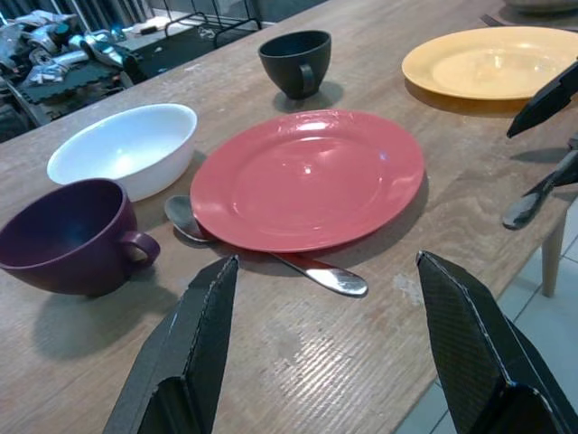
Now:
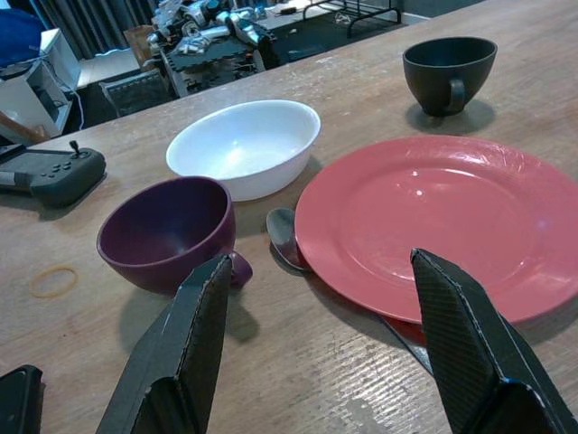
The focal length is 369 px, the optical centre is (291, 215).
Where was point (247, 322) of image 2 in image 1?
[166, 296]
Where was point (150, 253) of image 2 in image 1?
[53, 261]
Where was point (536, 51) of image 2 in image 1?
[367, 38]
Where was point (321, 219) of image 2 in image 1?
[214, 197]
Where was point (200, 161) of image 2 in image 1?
[86, 174]
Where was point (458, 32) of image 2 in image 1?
[305, 30]
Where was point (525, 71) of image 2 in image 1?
[361, 55]
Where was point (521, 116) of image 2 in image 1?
[363, 88]
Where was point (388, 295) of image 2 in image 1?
[282, 239]
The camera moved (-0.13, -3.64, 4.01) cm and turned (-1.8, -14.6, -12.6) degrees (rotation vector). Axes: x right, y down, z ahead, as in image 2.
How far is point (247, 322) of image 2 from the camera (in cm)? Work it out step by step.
Match in image 1: (166, 296)
Lens distortion: small
Corrected for the turn = (166, 296) rotated by (1.8, 14.6, 12.6) degrees = (252, 262)
Disparity in y = 262 - 322 = -60 px
Pixels from centre = 262 - 215 = 47 px
Depth = (focal length × move down - pixels from centre × move ahead) / disparity = (369 × (-3.64) - 47 × 4.01) / (-60) = (-1343.16 - 188.47) / (-60) = -1531.63 / (-60) = 25.5 cm
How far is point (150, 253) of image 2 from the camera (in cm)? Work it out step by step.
Match in image 1: (53, 261)
Lens distortion: small
Corrected for the turn = (53, 261) rotated by (1.8, 14.6, 12.6) degrees = (167, 207)
Disparity in y = 207 - 253 = -46 px
Pixels from centre = 207 - 215 = -8 px
Depth = (focal length × move down - pixels from centre × move ahead) / disparity = (369 × (-3.64) - (-8) × 4.01) / (-46) = (-1343.16 - (-32.08)) / (-46) = -1311.08 / (-46) = 28.5 cm
